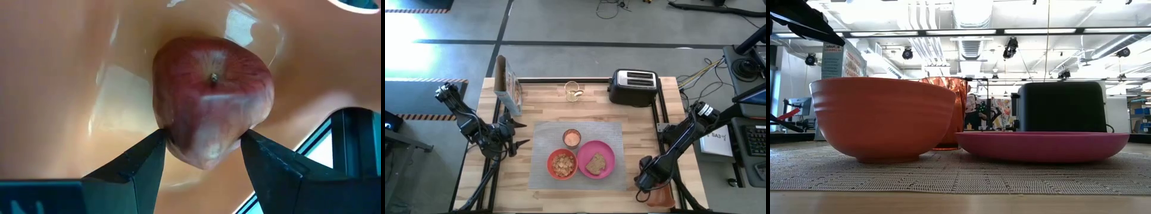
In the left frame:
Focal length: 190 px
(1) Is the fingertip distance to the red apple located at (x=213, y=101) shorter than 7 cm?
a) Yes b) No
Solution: a)
